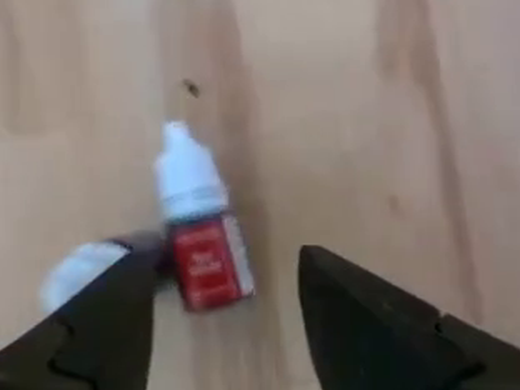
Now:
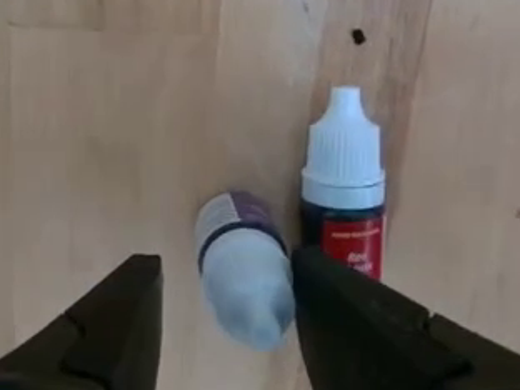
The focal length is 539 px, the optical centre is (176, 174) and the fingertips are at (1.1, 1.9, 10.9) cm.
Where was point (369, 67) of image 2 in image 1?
[208, 111]
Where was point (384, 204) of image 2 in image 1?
[229, 210]
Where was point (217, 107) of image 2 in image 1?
[102, 169]
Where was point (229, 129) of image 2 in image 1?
[114, 183]
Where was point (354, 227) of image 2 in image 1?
[200, 234]
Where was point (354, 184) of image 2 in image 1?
[193, 196]
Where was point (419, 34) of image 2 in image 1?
[238, 75]
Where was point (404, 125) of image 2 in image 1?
[250, 150]
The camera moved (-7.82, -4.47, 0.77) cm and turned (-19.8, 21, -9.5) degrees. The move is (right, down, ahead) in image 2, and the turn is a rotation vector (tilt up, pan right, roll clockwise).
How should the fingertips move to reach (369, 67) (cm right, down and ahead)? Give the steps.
Match in image 1: (208, 111)
Lens distortion: small
With the camera's turn undone = (208, 111) rotated by (19.8, -21, 9.5) degrees = (25, -114)
Parallax in x = 25 − 369 = -344 px
Pixels from centre = 25 − 176 = -151 px
Depth = (focal length × move right − pixels from centre × move ahead) / parallax = (539 × (-7.82) − (-151) × 0.77) / (-344) = (-4214.98 − (-116.27)) / (-344) = -4098.71 / (-344) = 11.9 cm
Right of the camera = (x − centre x) × depth / focal length = (369 − 176) × 11.9 / 539 = 4.3 cm
Down from the camera = (y − centre y) × depth / focal length = (67 − 174) × 11.9 / 539 = -2.4 cm
Offset = (right, down, depth) − fingertips = (4.3, -2.4, 11.9) − (1.1, 1.9, 10.9) = (3.2, -4.3, 1.0) cm
Would closing now pinch that exact spot? no
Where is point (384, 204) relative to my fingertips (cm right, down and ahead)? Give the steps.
Match in image 1: (229, 210)
Lens distortion: small
With the camera's turn undone = (229, 210) rotated by (19.8, -21, 9.5) degrees = (34, 8)
Parallax in x = 34 − 384 = -350 px
Pixels from centre = 34 − 176 = -142 px
Depth = (focal length × move right − pixels from centre × move ahead) / parallax = (539 × (-7.82) − (-142) × 0.77) / (-350) = (-4214.98 − (-109.34)) / (-350) = -4105.64 / (-350) = 11.7 cm
Right of the camera = (x − centre x) × depth / focal length = (384 − 176) × 11.7 / 539 = 4.5 cm
Down from the camera = (y − centre y) × depth / focal length = (204 − 174) × 11.7 / 539 = 0.7 cm
Offset = (right, down, depth) − fingertips = (4.5, 0.7, 11.7) − (1.1, 1.9, 10.9) = (3.4, -1.2, 0.8) cm
Would closing now pinch that exact spot? maybe
